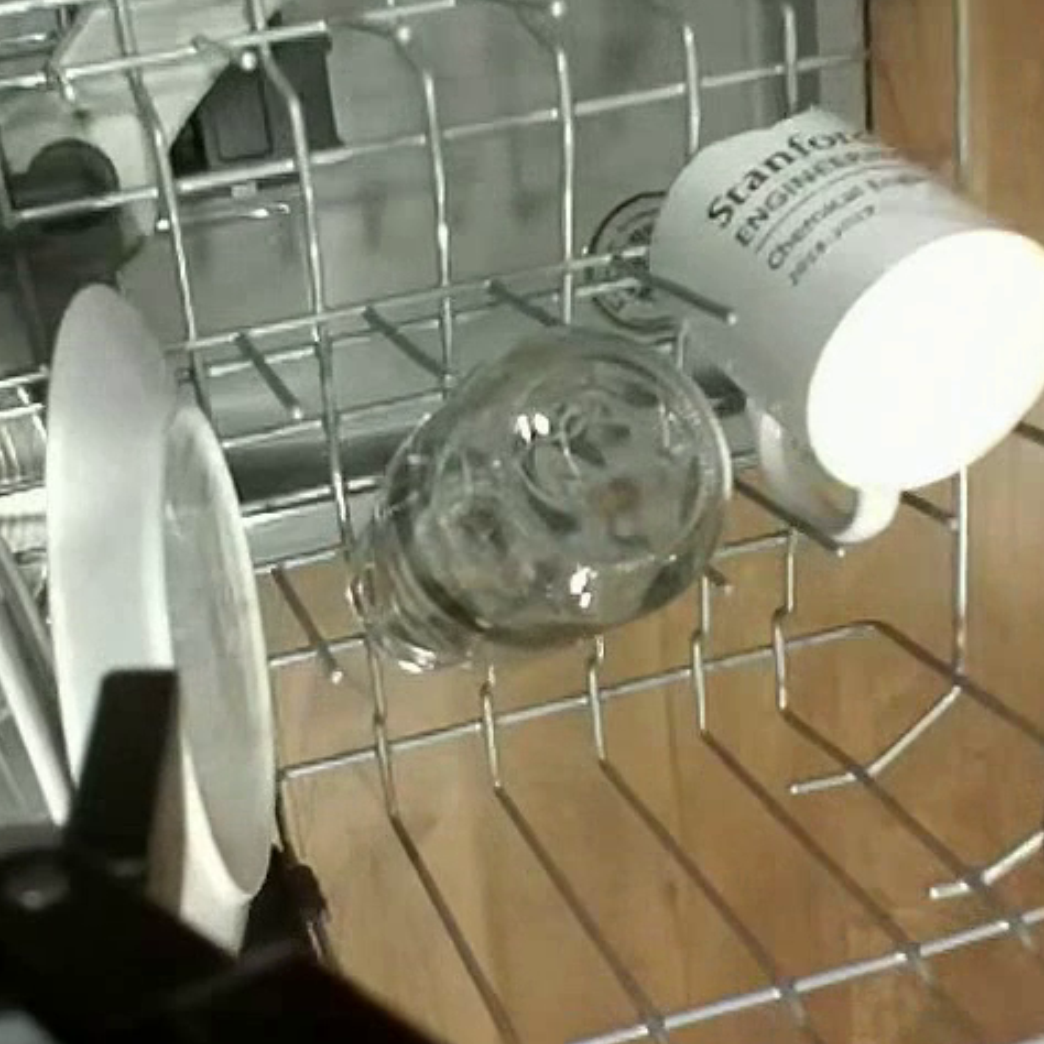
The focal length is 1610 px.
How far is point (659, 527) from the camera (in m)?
0.388
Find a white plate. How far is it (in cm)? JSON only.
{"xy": [146, 545], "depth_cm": 36.8}
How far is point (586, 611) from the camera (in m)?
0.393
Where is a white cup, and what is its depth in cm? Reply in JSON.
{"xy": [890, 298], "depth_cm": 42.7}
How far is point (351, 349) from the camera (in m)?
0.533
